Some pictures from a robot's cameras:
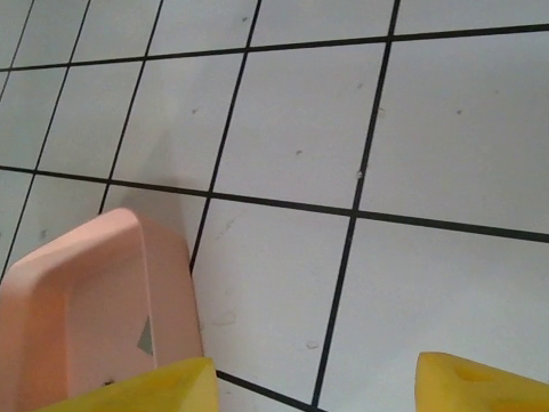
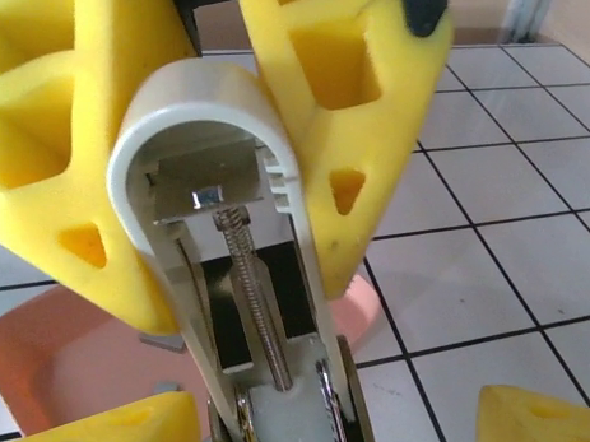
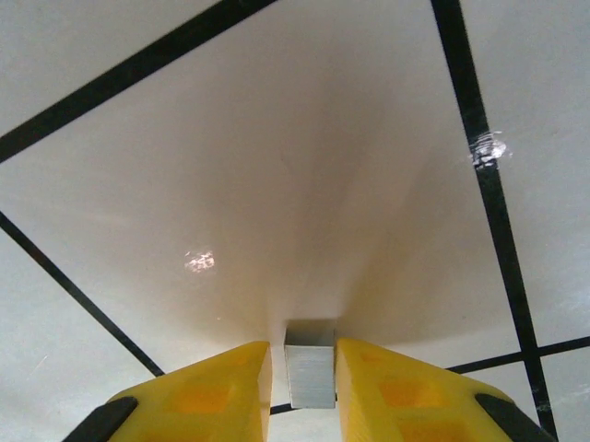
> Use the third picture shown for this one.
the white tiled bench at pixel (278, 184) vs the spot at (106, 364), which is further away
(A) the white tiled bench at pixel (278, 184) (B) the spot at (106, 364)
B
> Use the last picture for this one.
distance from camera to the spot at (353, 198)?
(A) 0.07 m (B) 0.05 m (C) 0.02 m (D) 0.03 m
A
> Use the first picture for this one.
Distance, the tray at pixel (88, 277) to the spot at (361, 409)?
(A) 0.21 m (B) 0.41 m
A
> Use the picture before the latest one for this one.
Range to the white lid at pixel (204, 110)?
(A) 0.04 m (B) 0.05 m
B
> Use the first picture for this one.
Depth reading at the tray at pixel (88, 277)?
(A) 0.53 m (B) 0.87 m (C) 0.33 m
C
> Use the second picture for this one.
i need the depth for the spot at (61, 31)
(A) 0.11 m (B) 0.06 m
B
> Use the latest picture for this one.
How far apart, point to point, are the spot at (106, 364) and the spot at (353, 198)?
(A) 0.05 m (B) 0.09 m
B
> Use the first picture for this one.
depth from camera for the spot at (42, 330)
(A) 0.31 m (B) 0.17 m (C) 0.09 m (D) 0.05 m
A
